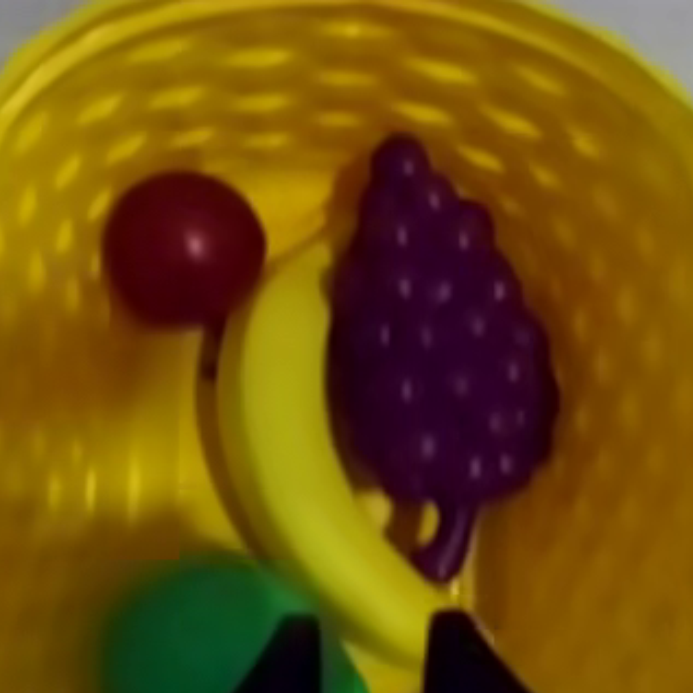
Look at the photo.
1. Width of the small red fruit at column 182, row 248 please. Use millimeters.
approx. 53 millimeters
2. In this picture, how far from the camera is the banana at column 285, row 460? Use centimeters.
approx. 25.5 centimeters
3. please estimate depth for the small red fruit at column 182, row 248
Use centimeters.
approx. 25.4 centimeters
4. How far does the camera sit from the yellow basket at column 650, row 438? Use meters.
approx. 0.230 meters
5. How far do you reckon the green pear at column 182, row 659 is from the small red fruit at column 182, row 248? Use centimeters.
approx. 12.3 centimeters
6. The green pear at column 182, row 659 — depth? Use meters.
approx. 0.231 meters
